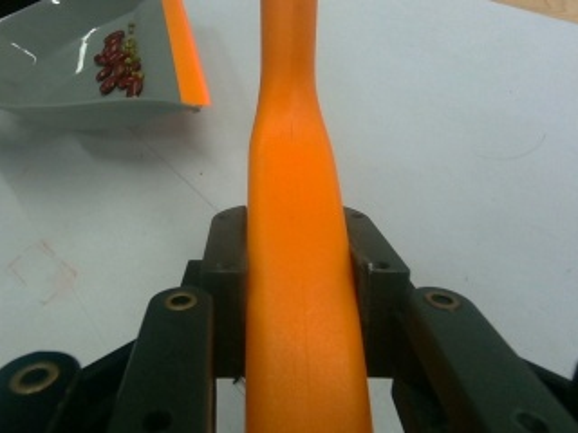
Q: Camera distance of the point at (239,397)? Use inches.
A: 6.7in
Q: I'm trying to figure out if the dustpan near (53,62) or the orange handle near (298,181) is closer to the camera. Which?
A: the orange handle
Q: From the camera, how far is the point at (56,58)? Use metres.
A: 0.325m
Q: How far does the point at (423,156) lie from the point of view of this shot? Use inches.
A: 9.7in
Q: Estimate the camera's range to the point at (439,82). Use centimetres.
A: 28.9cm
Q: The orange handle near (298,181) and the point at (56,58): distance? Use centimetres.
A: 33.4cm
